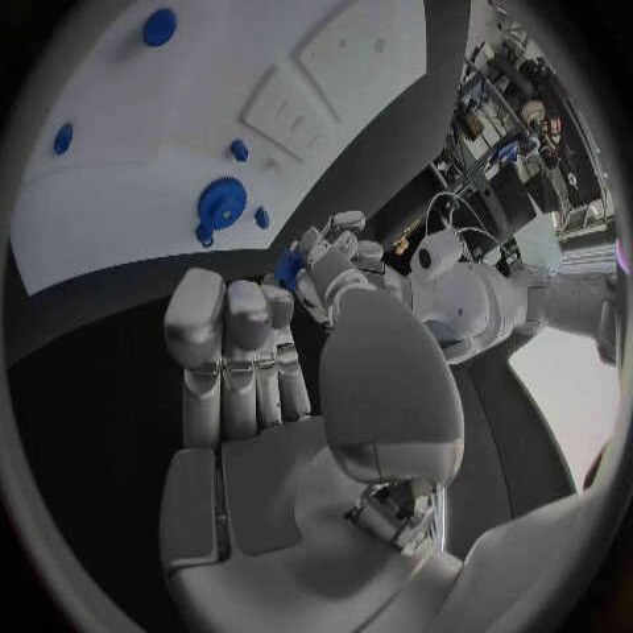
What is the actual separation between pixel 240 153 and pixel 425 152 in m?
0.51

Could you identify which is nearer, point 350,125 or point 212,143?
point 212,143

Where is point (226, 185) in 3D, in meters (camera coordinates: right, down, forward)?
(-0.088, -0.109, 0.155)

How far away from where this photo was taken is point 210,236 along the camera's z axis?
0.19 m

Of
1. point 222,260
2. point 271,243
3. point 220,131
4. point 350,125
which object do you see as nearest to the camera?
point 220,131

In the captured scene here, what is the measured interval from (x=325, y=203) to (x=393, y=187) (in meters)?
0.30

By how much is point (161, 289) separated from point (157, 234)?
0.352 feet

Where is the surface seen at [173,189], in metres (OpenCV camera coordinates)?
(-0.131, -0.097, 0.123)

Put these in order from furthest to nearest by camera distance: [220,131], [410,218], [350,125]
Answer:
1. [410,218]
2. [350,125]
3. [220,131]

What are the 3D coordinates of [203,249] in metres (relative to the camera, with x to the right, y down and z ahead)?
(-0.154, -0.076, 0.223)

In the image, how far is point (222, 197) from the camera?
16.1cm

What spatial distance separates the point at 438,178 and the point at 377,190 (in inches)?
28.36

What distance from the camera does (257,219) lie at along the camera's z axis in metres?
0.23

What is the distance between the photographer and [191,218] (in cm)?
16.6

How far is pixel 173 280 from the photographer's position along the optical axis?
227mm

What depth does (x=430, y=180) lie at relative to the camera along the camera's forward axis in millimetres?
870

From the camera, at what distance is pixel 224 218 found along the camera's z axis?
18.0cm

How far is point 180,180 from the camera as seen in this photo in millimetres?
121

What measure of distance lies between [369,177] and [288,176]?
232 millimetres

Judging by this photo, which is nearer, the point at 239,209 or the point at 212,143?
the point at 212,143

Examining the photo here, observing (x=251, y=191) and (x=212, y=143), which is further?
(x=251, y=191)

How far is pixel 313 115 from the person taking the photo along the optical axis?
0.476 feet

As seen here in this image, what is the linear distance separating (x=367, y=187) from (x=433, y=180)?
2.935 feet
